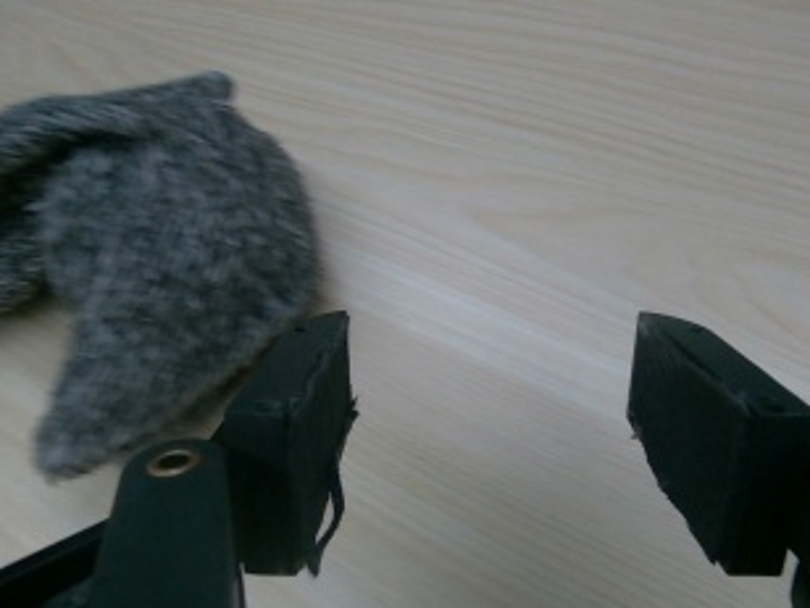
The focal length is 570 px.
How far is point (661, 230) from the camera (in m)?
0.199
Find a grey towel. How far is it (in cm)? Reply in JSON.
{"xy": [117, 198], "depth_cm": 15.7}
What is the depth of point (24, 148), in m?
0.163
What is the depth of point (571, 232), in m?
0.203
